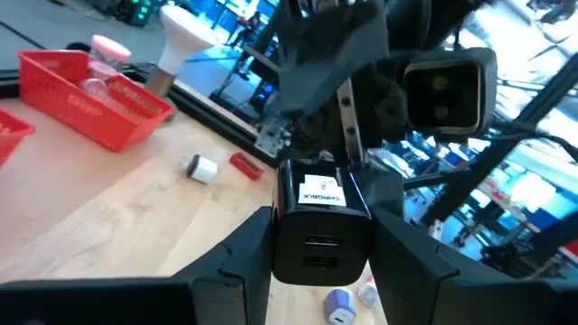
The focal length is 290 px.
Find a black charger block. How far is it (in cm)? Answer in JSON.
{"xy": [321, 225], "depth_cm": 9.0}
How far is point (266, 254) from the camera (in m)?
0.083
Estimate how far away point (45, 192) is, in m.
0.263
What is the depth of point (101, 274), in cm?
23.3
